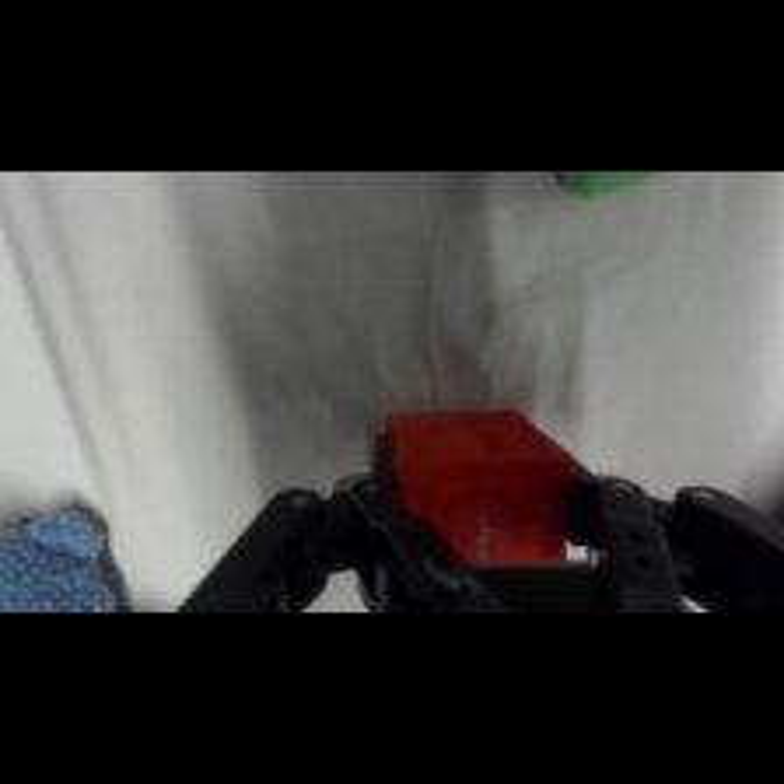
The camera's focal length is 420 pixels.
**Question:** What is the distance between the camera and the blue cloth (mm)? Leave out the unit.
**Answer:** 167

